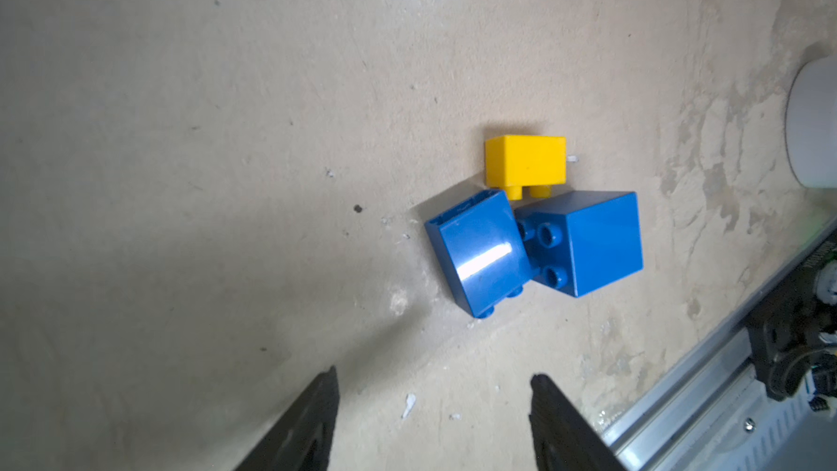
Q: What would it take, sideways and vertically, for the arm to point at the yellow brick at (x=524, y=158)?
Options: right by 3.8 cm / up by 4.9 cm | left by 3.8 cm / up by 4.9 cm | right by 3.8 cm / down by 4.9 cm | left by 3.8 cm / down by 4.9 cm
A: right by 3.8 cm / up by 4.9 cm
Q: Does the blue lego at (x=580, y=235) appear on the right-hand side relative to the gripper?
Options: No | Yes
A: Yes
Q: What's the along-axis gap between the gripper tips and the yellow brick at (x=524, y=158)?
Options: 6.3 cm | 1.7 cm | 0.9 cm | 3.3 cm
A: 6.3 cm
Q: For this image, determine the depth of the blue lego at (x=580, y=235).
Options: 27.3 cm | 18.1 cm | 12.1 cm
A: 12.1 cm
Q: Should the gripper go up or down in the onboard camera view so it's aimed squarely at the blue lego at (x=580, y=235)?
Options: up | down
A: up
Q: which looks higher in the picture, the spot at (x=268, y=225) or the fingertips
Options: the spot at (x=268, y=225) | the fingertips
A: the spot at (x=268, y=225)
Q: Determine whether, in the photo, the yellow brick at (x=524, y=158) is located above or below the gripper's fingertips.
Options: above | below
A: above
